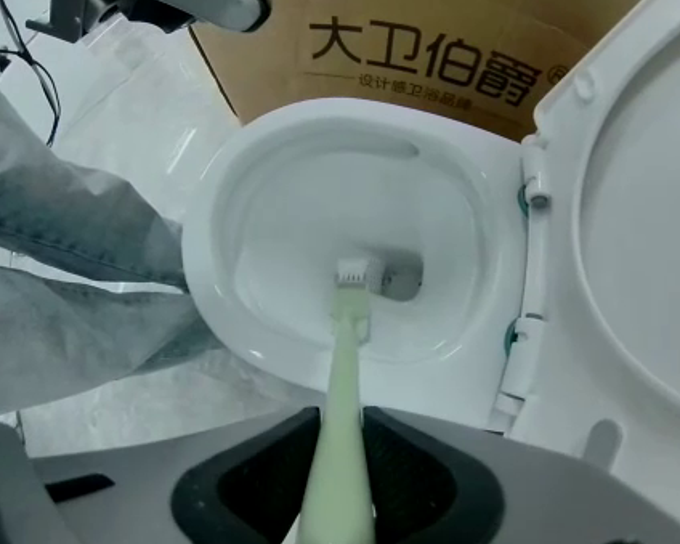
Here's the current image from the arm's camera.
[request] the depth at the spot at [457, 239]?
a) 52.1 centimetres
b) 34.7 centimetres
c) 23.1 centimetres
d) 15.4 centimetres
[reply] b
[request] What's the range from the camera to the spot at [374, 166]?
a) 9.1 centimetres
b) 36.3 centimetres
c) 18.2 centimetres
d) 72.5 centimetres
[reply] b
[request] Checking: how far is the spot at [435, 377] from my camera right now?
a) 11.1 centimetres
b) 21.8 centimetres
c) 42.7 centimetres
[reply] b
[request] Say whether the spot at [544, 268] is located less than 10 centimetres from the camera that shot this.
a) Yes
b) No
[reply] b
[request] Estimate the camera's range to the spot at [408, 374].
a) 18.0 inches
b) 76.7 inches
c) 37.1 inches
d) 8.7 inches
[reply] d
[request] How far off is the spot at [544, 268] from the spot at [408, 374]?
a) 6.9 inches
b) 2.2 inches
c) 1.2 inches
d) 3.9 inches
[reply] a
